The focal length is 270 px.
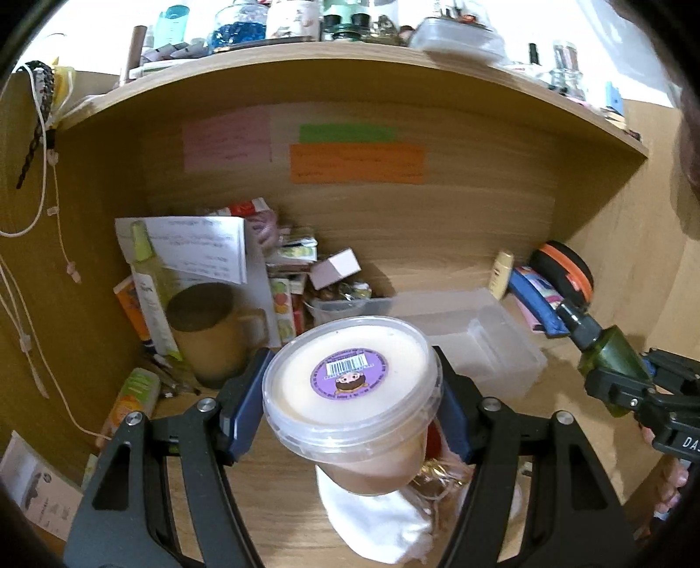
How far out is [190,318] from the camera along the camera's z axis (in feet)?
0.844

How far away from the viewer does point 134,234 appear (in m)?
0.232

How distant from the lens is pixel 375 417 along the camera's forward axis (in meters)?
0.071

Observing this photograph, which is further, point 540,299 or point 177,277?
point 540,299

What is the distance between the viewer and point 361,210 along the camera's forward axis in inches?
16.47

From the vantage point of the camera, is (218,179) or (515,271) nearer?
(218,179)

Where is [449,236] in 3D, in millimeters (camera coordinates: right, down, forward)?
(177, -83, 454)

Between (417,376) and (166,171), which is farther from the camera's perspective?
(166,171)

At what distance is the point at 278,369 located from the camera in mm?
95

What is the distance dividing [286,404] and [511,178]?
510 millimetres

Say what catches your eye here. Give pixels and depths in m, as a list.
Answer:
- brown mug [209, 332]: 0.257 m
- tub [352, 385]: 0.083 m
- desk [284, 481]: 0.208 m

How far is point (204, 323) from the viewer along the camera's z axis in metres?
0.257

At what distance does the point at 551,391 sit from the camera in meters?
0.280

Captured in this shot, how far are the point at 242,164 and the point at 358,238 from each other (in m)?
0.225

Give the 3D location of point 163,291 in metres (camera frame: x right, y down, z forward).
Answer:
(-0.231, 0.010, 0.276)

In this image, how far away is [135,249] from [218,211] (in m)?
0.123

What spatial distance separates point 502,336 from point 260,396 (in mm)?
340

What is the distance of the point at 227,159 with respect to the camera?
1.150 feet
